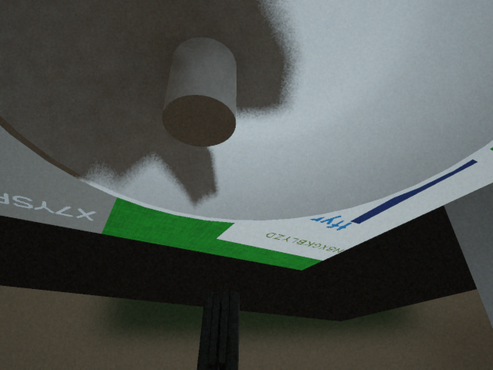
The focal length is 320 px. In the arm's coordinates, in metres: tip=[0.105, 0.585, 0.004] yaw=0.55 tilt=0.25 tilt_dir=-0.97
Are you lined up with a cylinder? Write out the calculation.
Cylinder: pixel (201, 93)
Where the gripper would land: (226, 183)
Gap right in the image ≈ -0.003 m
Gap up in the image ≈ 0.062 m
Image right, in the arm's axes = (cos(yaw), sin(yaw)) = (cos(0.55), sin(0.55)) = (0.853, 0.523)
Image up, in the arm's axes = (-sin(yaw), cos(yaw)) = (-0.523, 0.853)
Move = gap right × image right + gap up × image up = -0.003 × (0.853, 0.523) + 0.062 × (-0.523, 0.853) = (-0.035, 0.051) m
Goal = tip + move = (0.105, 0.585) + (-0.035, 0.051) = (0.070, 0.636) m
Distance to move = √((-0.035)² + 0.051²) = 0.062 m
Lined up (within 0.02 m)? 0.062 ≥ 0.02, so no
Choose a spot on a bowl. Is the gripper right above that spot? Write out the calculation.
Bowl: pixel (300, 99)
Where the gripper would land: (226, 183)
Gap right in the image ≈ 0.030 m
Gap up in the image ≈ 0.034 m
Image right, in the arm's axes = (cos(yaw), sin(yaw)) = (cos(0.55), sin(0.55)) = (0.853, 0.523)
Image up, in the arm's axes = (-sin(yaw), cos(yaw)) = (-0.523, 0.853)
Move = gap right × image right + gap up × image up = 0.030 × (0.853, 0.523) + 0.034 × (-0.523, 0.853) = (0.008, 0.045) m
Goal = tip + move = (0.105, 0.585) + (0.008, 0.045) = (0.113, 0.630) m
Distance to move = √(0.008² + 0.045²) = 0.046 m
Lined up (within 0.02 m)? 0.046 ≥ 0.02, so no
